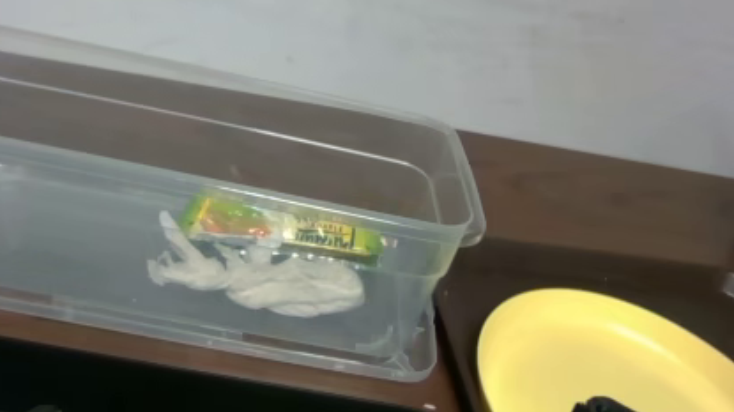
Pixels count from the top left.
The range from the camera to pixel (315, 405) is 243 millimeters.
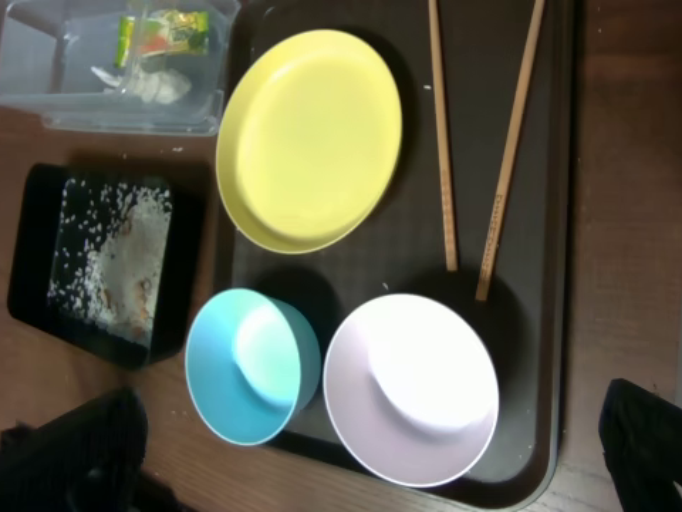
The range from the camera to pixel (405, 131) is 349 millimeters.
